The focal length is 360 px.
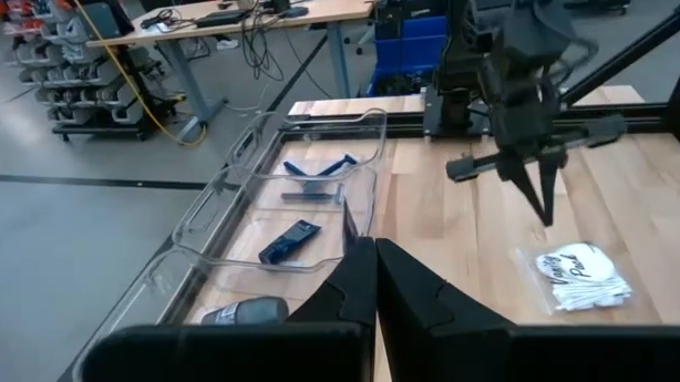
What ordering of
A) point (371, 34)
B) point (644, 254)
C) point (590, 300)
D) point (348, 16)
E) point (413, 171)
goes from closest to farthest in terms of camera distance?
1. point (590, 300)
2. point (644, 254)
3. point (413, 171)
4. point (348, 16)
5. point (371, 34)

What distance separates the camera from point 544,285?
432mm

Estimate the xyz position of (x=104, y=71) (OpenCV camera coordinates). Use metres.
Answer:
(-1.633, -0.829, 2.484)

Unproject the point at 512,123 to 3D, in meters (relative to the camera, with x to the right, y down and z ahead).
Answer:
(0.181, -0.071, 0.375)

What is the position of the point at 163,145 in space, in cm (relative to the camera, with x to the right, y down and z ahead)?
(-132.9, -34.1, 270.0)

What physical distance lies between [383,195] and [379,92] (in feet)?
6.47

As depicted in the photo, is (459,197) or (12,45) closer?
(459,197)

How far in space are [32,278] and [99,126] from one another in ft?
4.53

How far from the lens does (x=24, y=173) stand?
2.70 meters

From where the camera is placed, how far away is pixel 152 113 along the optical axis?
276.7 cm

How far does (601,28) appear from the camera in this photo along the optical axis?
9.850 feet

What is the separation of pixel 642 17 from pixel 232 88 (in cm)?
362.3

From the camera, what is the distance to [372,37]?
11.242 feet

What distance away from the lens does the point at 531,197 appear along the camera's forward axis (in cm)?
39.9

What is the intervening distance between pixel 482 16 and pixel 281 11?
1831 millimetres

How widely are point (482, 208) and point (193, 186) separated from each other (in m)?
2.02

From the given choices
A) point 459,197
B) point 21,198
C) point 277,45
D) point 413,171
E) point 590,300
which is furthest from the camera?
point 277,45

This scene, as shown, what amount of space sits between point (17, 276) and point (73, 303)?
0.49m

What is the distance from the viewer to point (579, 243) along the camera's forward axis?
474mm

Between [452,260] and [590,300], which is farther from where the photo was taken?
[452,260]

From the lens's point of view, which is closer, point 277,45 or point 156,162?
point 156,162

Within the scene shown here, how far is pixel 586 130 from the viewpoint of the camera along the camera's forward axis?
0.36m

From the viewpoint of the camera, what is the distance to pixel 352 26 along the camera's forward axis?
371.2cm
